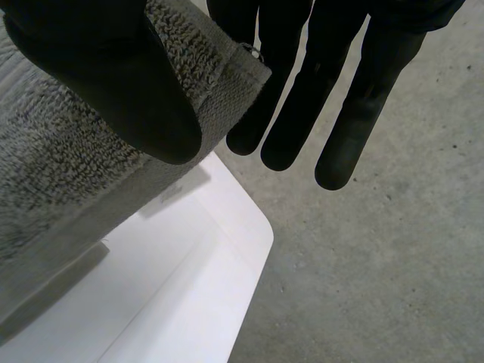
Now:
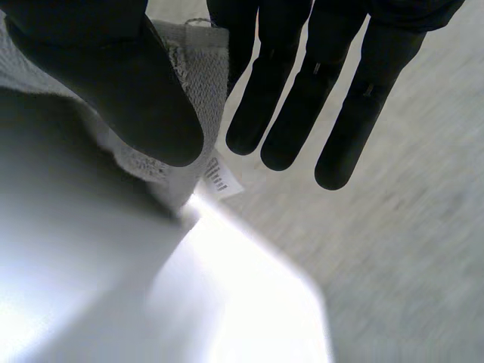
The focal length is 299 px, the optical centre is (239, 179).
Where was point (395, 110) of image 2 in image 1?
hidden
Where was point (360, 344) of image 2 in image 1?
[297, 279]
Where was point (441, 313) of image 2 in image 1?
[363, 270]
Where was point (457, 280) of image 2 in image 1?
[382, 249]
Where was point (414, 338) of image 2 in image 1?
[338, 284]
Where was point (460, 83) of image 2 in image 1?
[433, 89]
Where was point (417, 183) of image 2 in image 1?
[373, 166]
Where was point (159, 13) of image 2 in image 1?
out of view
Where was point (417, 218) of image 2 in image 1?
[365, 194]
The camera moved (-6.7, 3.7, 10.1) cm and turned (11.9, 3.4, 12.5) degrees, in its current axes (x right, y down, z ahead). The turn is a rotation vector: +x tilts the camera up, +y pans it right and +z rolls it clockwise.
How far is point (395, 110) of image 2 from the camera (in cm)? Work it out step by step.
Match in image 1: hidden, so can't triangulate
Estimated depth ≈ 48.0 cm
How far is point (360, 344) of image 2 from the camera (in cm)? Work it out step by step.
Match in image 1: (297, 279)
Lens distortion: small
Corrected for the turn = (297, 279) rotated by (-11.9, -3.4, -12.5) degrees = (312, 337)
Disparity in x = 312 - 360 = -48 px
Pixels from centre = 312 - 239 = 73 px
Depth = (focal length * move right - pixels from centre * move ahead) / disparity = (299 * (-6.7) - 73 * 10.1) / (-48) = (-2003.3 - 737.3) / (-48) = -2740.6 / (-48) = 57.1 cm
